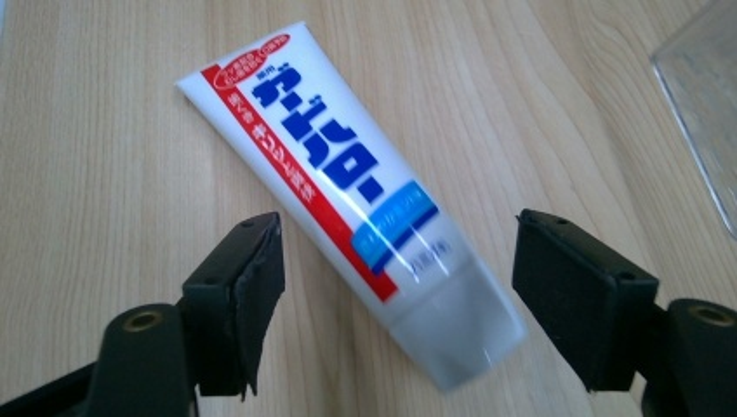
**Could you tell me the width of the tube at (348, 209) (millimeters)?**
43

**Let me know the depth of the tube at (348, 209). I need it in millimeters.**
128

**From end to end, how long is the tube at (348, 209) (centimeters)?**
15

